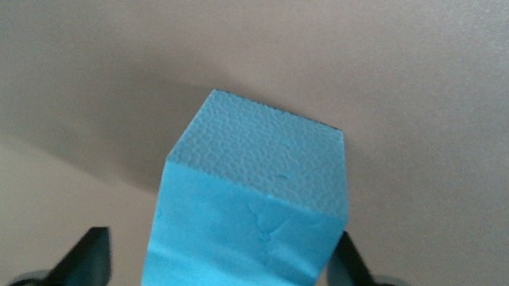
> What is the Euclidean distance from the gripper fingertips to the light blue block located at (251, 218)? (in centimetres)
5.3
